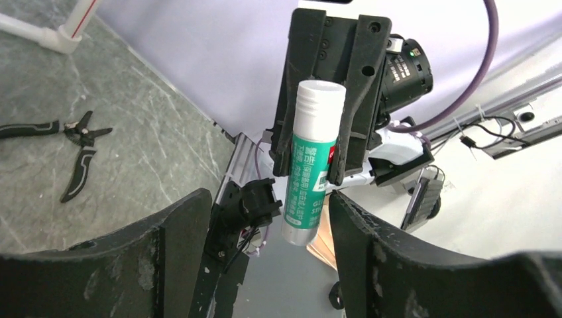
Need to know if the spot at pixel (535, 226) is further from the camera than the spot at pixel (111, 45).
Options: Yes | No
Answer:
Yes
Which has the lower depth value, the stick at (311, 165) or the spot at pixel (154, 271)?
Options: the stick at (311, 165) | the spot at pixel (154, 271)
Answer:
the spot at pixel (154, 271)
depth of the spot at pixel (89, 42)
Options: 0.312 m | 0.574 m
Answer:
0.574 m
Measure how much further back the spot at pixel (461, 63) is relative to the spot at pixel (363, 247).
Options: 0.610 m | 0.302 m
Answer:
0.610 m
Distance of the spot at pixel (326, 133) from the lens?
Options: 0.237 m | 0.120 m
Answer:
0.120 m
